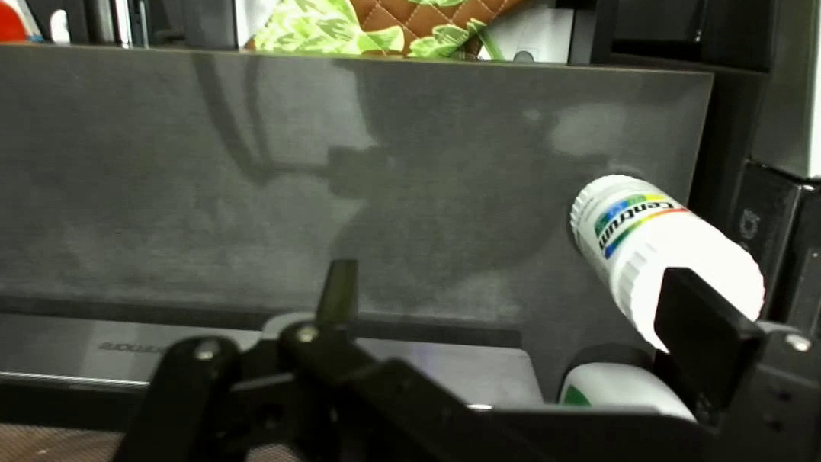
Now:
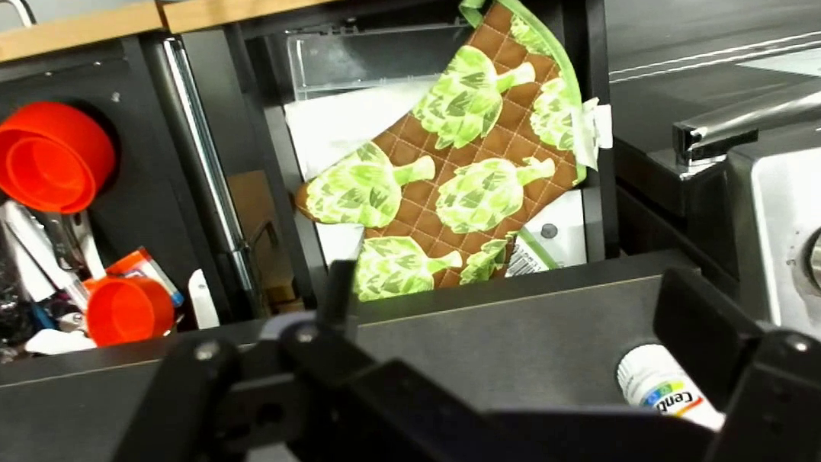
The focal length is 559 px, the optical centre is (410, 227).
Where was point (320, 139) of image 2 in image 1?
out of view
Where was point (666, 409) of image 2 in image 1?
[630, 217]
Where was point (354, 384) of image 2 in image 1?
on the gripper
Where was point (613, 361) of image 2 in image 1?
[570, 190]
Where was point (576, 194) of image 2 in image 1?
[567, 14]
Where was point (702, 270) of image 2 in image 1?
[713, 88]
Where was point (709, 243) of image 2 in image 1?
[732, 45]
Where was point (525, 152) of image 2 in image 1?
out of view
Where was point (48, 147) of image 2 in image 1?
out of view
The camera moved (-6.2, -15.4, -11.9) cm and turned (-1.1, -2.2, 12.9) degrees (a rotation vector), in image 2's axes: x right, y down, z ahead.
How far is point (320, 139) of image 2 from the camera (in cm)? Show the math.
In image 1: out of view, so can't triangulate
Depth by eye ≈ 48.8 cm
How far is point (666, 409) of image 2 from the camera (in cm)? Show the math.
In image 1: (630, 217)
Lens distortion: small
Corrected for the turn = (630, 217) rotated by (1.1, 2.2, -12.9) degrees = (646, 154)
Parallax in y = 154 - 409 = -255 px
Pixels from centre = 154 - 227 = -73 px
Depth = (focal length · move down - pixels from centre · move ahead) / parallax = (559 · (-15.4) - (-73) · (-11.9)) / (-255) = (-8608.6 - 868.7) / (-255) = -9477.3 / (-255) = 37.2 cm
